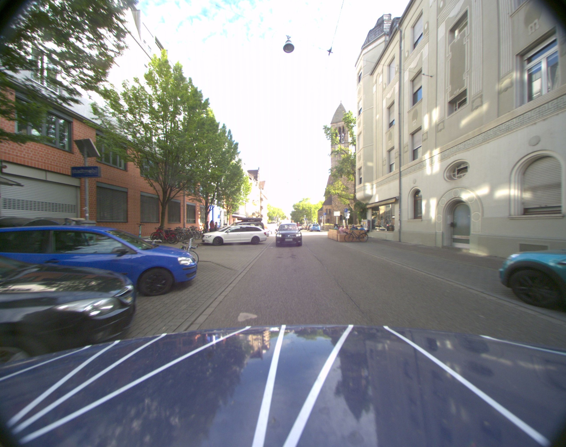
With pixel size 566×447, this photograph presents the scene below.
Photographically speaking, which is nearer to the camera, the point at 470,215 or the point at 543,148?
the point at 543,148

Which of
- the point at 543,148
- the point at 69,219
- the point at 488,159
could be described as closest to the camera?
the point at 543,148

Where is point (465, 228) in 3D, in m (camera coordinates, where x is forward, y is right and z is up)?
(9.54, 8.71, -0.12)

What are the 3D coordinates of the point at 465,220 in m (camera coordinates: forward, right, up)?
(9.55, 8.70, 0.23)

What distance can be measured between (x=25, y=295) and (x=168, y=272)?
212cm

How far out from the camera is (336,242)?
16545mm

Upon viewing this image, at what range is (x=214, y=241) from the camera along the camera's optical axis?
13.6 meters

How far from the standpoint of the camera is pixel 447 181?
10.3 m

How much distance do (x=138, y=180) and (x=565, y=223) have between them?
22.3 m

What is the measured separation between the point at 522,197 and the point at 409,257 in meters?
4.21

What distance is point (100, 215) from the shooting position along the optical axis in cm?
1268

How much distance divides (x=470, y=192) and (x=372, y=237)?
10.6 meters

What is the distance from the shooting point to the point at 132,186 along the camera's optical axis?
1509 cm

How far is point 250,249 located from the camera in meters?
13.0

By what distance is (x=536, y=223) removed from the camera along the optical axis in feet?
21.4

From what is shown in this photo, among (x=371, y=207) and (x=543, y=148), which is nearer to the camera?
(x=543, y=148)

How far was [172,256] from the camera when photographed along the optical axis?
496 centimetres

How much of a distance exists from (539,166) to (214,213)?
33.7 m

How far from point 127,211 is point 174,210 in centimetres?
611

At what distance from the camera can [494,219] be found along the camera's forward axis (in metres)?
7.87

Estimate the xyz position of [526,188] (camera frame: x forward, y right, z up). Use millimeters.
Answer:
(7065, 8602, 1327)

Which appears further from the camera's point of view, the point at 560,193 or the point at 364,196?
the point at 364,196

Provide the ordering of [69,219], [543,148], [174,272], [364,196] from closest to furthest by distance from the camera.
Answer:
1. [174,272]
2. [543,148]
3. [69,219]
4. [364,196]
